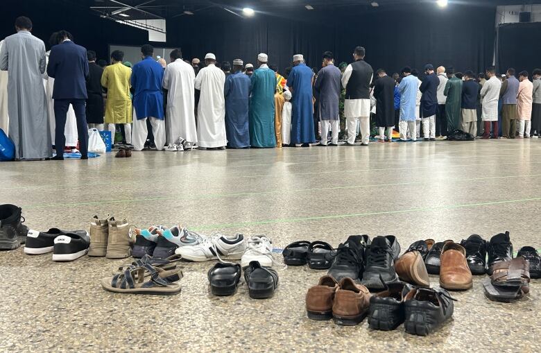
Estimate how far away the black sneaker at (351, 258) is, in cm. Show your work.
Edges: (349, 235), (339, 280)
Real span parallel to the image plane ~ 16.4 cm
Span in the image = sqrt((349 - 339)**2 + (280 - 235)**2) = 46 px
Focal length ~ 580 px
Depth = focal length * real span / span in the image = 580 * 16.4 / 46 = 206.8 cm
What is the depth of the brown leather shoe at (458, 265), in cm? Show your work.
Edges: (453, 241), (453, 291)
Real span parallel to the image plane ~ 17.1 cm
Span in the image = 291 - 241 = 50 px
Depth = focal length * real span / span in the image = 580 * 17.1 / 50 = 198.4 cm
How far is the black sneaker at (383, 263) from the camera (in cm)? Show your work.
Edges: (382, 235), (377, 291)
Real span parallel to the image plane ~ 19.3 cm
Span in the image = sqrt((382 - 377)**2 + (291 - 235)**2) = 56 px
Depth = focal length * real span / span in the image = 580 * 19.3 / 56 = 199.9 cm
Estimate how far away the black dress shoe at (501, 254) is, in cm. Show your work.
Edges: (507, 231), (489, 274)
Real span parallel to the image plane ~ 17.8 cm
Span in the image = sqrt((507 - 489)**2 + (274 - 231)**2) = 47 px
Depth = focal length * real span / span in the image = 580 * 17.8 / 47 = 219.7 cm
